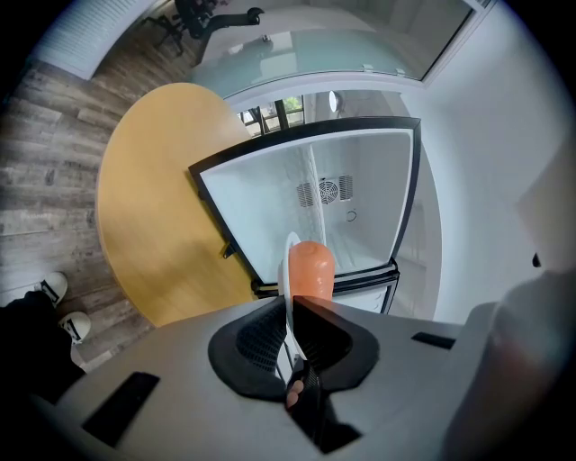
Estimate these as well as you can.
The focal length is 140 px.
Query: How much distance lies between point (387, 212) and point (378, 148), point to point (cm)?
Result: About 16.8 cm.
Query: depth of point (387, 212)
Give it in cm.
Result: About 31.7 cm.
Query: I need to know which of point (378, 148) and point (278, 245) is farther from the camera.
Result: Point (278, 245).
